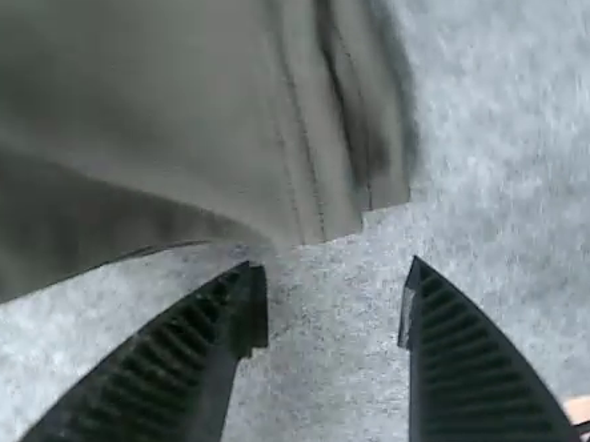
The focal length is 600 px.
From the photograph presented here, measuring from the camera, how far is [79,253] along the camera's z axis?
0.670 ft

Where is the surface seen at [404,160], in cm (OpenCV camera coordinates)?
(3.6, -2.0, 19.6)

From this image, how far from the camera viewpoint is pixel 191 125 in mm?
193

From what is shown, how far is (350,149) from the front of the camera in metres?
0.20

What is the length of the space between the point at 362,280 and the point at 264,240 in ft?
0.13

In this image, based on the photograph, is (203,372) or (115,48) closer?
(203,372)

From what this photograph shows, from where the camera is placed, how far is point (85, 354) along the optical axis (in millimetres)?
253

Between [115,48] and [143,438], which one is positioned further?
[115,48]

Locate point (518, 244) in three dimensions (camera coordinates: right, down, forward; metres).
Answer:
(0.077, 0.008, 0.207)

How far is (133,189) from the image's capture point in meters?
0.20

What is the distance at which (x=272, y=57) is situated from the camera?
18.3 cm

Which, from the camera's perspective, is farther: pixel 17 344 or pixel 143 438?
pixel 17 344

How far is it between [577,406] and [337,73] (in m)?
0.17

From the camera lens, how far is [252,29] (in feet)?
0.59

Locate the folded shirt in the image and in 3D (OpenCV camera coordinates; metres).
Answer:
(115, 57), at (-0.055, -0.050, 0.184)

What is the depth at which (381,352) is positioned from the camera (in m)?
0.23

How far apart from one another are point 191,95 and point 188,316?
0.306 feet

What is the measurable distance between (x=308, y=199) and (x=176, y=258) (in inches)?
2.23
